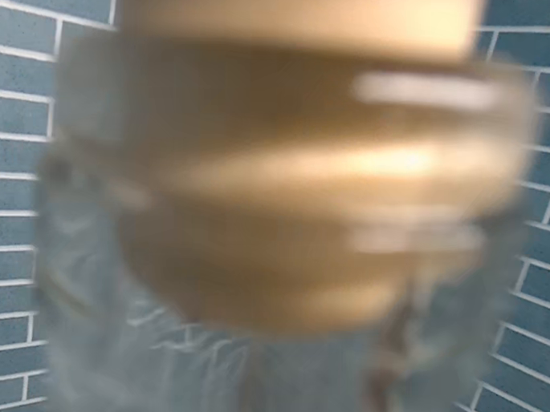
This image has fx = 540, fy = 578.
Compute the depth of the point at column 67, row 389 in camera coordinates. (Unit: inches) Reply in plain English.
That's 2.6 inches.
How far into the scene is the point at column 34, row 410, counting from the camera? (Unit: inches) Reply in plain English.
The depth is 25.8 inches.
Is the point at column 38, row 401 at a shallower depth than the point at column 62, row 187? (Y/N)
N.
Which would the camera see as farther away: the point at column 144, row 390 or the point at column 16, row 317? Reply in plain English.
The point at column 16, row 317, it's more distant.
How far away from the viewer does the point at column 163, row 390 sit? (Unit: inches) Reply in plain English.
The point at column 163, row 390 sits about 2.6 inches away.
